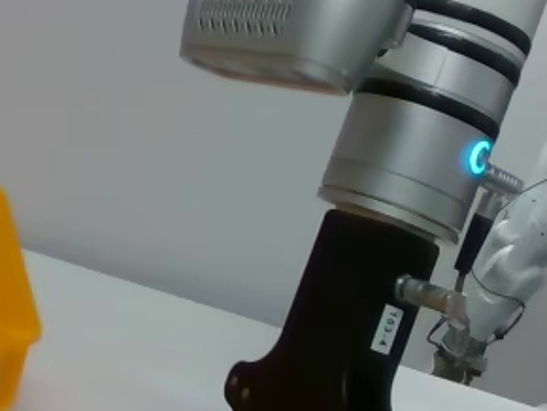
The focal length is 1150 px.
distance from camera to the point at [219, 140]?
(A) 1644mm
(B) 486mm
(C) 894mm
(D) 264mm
C
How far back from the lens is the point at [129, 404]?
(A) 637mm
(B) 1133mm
A
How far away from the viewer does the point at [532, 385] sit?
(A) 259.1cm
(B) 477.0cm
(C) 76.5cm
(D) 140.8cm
A
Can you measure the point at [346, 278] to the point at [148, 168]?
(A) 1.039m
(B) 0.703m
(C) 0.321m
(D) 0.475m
D
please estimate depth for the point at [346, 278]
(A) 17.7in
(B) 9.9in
A
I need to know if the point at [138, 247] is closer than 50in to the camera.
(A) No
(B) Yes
B
